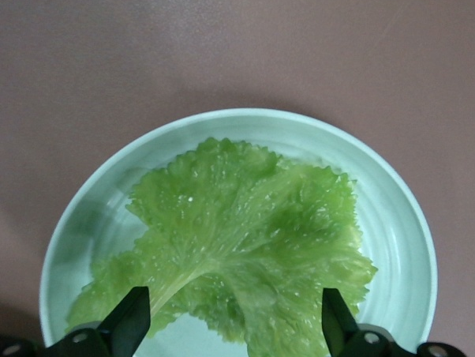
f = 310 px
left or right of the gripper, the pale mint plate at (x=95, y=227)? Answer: Left, no doubt.
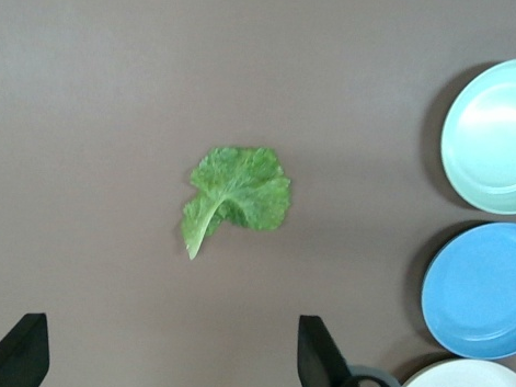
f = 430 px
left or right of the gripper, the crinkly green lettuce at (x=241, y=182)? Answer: Right, no doubt.
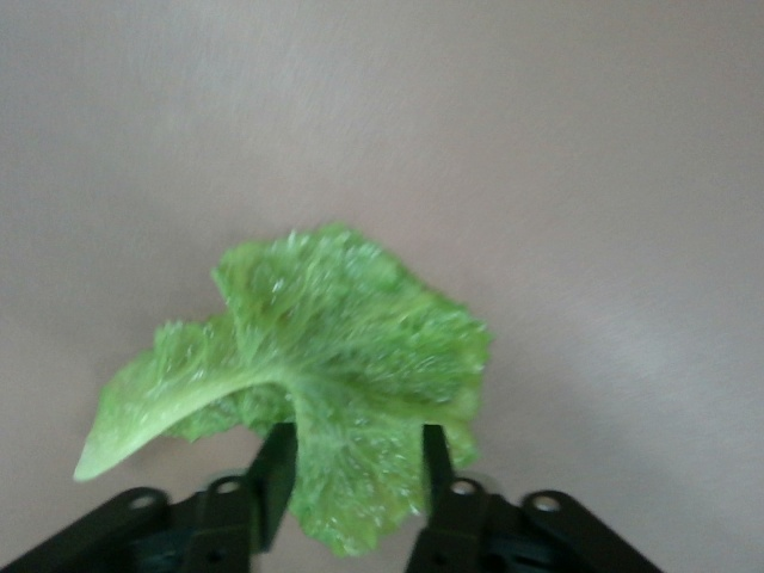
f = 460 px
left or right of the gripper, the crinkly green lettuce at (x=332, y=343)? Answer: Left, no doubt.
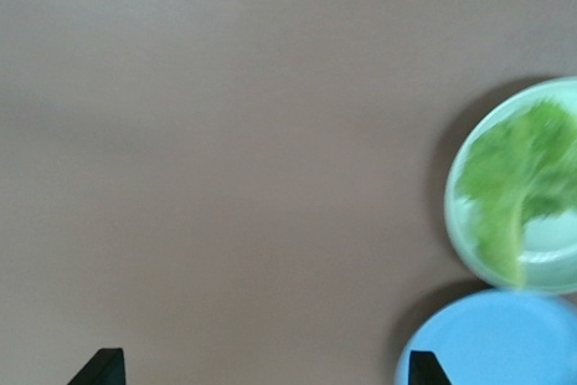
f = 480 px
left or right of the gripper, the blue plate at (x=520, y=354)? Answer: Right, no doubt.
